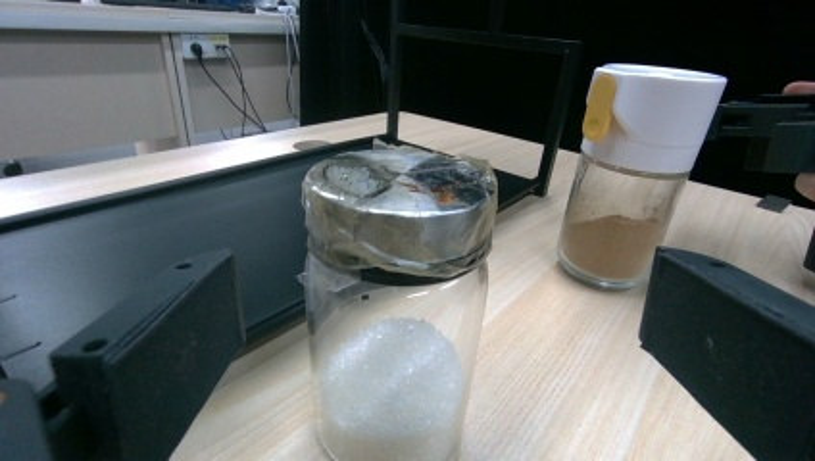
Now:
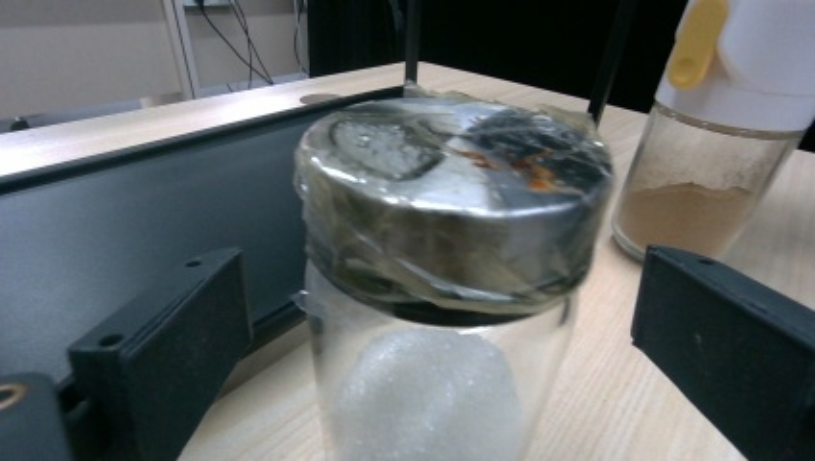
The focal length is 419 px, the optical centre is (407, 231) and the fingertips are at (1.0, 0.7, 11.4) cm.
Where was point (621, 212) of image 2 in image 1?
[563, 240]
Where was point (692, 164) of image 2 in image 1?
[617, 200]
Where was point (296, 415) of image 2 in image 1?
[292, 394]
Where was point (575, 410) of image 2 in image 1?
[514, 390]
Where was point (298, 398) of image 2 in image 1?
[294, 382]
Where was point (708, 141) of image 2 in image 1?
[623, 181]
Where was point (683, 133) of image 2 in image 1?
[604, 175]
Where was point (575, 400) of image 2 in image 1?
[515, 383]
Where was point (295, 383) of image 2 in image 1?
[290, 372]
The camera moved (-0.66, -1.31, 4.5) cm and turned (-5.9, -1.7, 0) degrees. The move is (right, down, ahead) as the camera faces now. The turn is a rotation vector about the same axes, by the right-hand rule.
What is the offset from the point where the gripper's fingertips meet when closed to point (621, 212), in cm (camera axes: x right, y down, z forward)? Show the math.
In image 1: (563, 240)
Lens distortion: small
With the camera's turn undone = (563, 240) rotated by (5.9, 1.7, 0) degrees = (578, 197)
Disparity in x = 578 - 621 = -43 px
Pixels from centre = 578 - 407 = 171 px
Depth = (focal length × move right - pixels from centre × move ahead) / disparity = (419 × (-0.66) - 171 × 4.5) / (-43) = (-276.54 - 769.5) / (-43) = -1046.04 / (-43) = 24.3 cm
Right of the camera = (x - centre x) × depth / focal length = (621 - 407) × 24.3 / 419 = 12.4 cm
Down from the camera = (y - centre y) × depth / focal length = (212 - 231) × 24.3 / 419 = -1.1 cm
Offset = (right, down, depth) - fingertips = (12.4, -1.1, 24.3) - (1.0, 0.7, 11.4) = (11.4, -1.8, 12.9) cm
Between the fingers? no
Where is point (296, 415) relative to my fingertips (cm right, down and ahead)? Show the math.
In image 1: (292, 394)
Lens distortion: small
With the camera's turn undone = (292, 394) rotated by (5.9, 1.7, 0) degrees = (309, 345)
Disparity in y = 345 - 415 = -70 px
Pixels from centre = 345 - 231 = 114 px
Depth = (focal length × move down - pixels from centre × move ahead) / disparity = (419 × (-1.31) - 114 × 4.5) / (-70) = (-548.89 - 513) / (-70) = -1061.89 / (-70) = 15.2 cm
Right of the camera = (x - centre x) × depth / focal length = (296 - 407) × 15.2 / 419 = -4.0 cm
Down from the camera = (y - centre y) × depth / focal length = (415 - 231) × 15.2 / 419 = 6.7 cm
Offset = (right, down, depth) - fingertips = (-4.0, 6.7, 15.2) - (1.0, 0.7, 11.4) = (-5.0, 6.0, 3.8) cm
Between the fingers? no
